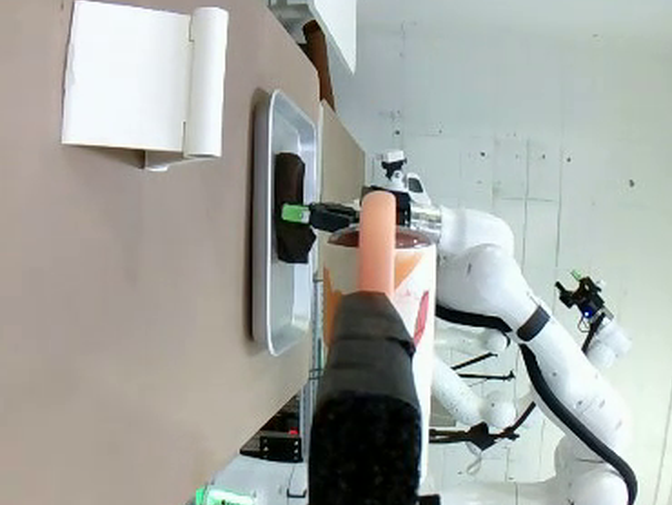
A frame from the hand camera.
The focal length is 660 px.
The range from the camera to the spot at pixel (591, 184) is 12.5ft.
Seen from the camera, the spot at pixel (115, 269) lies at a depth of 1.6ft.
Of the spot at pixel (35, 473) and the spot at pixel (525, 60), the one farther from the camera is the spot at pixel (525, 60).
Measured point to point, the spot at pixel (591, 184) and the spot at pixel (587, 95) are 1.8ft apart.
